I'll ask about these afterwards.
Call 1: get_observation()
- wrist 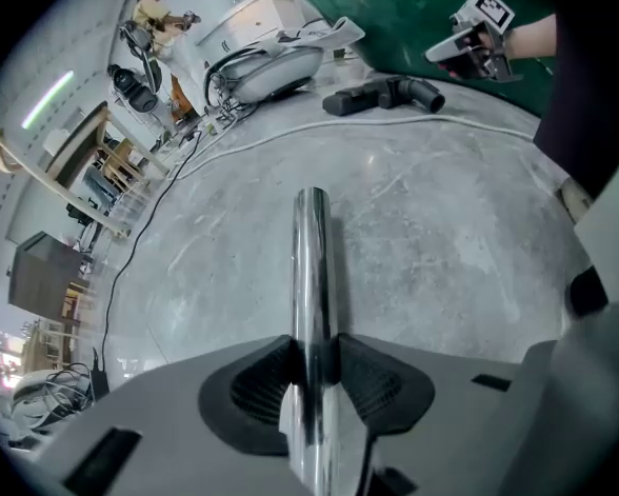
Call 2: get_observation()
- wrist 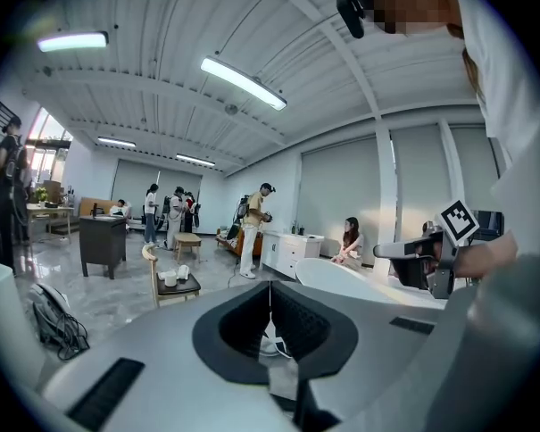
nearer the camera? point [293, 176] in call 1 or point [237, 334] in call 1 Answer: Point [237, 334] in call 1.
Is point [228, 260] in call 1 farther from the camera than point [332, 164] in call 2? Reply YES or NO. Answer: NO.
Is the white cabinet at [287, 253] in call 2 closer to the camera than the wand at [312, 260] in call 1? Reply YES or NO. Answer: NO.
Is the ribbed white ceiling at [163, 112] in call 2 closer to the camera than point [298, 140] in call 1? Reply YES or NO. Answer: NO.
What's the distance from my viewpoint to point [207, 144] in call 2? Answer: Approximately 135.1 inches.
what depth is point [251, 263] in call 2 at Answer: Approximately 89.3 inches.
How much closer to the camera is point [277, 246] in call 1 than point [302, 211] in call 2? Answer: 102.0 inches.
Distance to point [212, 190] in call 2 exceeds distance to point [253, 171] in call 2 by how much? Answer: Approximately 37.7 inches.
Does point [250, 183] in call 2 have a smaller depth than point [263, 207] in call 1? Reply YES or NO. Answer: NO.
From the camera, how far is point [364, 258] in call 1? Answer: Approximately 5.2 inches.
